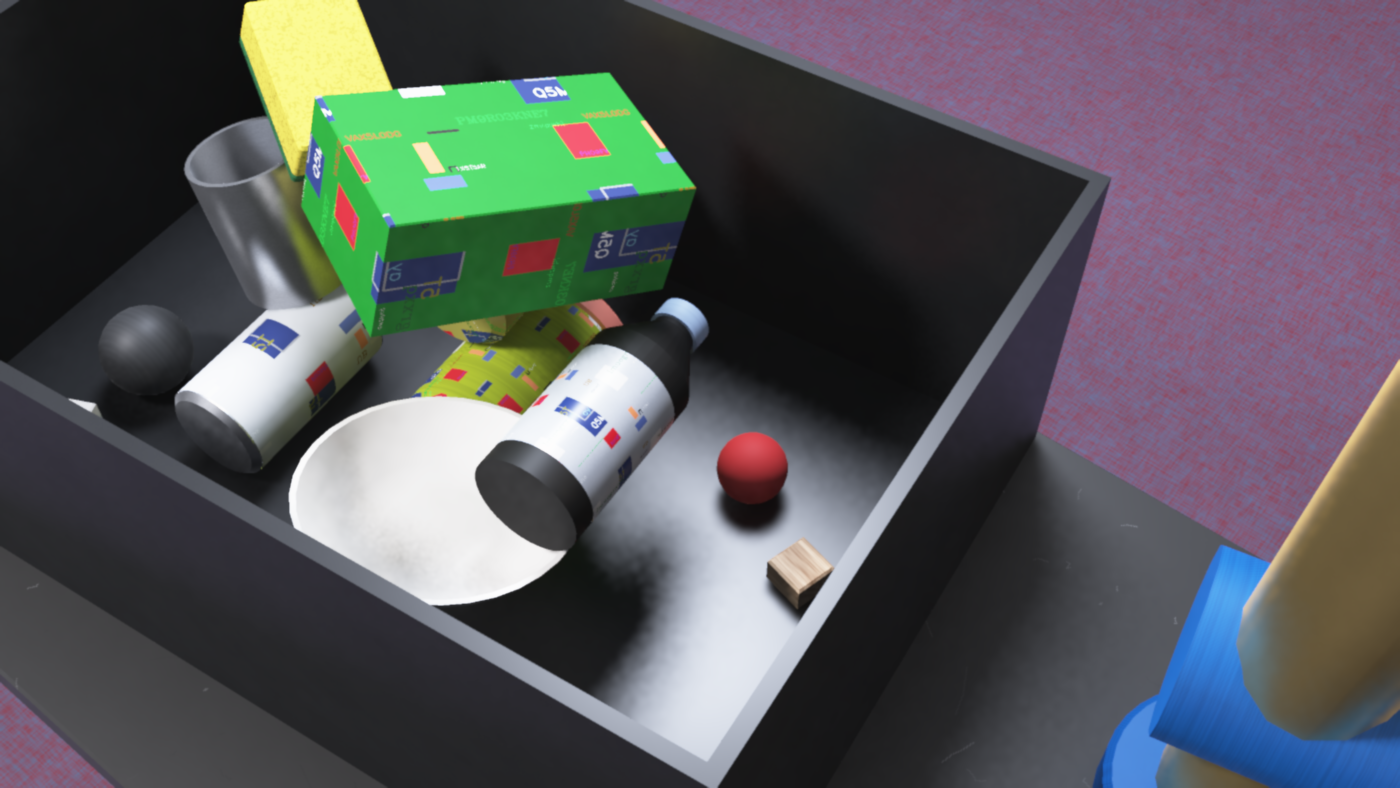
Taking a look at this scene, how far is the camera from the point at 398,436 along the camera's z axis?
33.53 inches

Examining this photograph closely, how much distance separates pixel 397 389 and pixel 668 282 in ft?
0.65

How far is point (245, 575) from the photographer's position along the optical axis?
0.70m

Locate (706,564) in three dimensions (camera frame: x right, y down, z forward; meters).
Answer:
(0.004, 0.100, 0.902)

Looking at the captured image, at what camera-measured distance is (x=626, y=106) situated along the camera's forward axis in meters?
0.82

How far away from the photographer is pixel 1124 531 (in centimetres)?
92.4

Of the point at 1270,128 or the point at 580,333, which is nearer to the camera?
the point at 580,333

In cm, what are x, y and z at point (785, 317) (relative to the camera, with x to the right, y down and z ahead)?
(5.6, -5.0, 100.9)

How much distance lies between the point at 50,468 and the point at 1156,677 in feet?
1.96

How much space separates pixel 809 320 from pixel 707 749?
0.30 metres

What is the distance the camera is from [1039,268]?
2.482 ft

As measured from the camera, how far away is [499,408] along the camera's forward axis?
85.8cm

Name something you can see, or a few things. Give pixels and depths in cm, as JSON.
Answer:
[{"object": "sponge", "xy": [306, 64], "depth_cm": 87.2}, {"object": "block", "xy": [799, 572], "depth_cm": 87.7}]

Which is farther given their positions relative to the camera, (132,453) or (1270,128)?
(1270,128)

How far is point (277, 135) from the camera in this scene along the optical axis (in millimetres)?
884

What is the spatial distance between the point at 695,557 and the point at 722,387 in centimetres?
13.1

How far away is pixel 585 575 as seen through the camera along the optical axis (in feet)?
2.94
